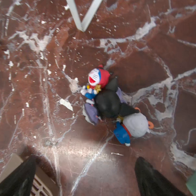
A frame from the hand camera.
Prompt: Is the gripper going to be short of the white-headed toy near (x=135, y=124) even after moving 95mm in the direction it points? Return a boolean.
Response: False

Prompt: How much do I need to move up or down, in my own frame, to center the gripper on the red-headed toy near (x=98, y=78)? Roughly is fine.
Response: 44mm up.

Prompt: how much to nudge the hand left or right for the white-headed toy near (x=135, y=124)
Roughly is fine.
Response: 65mm right.

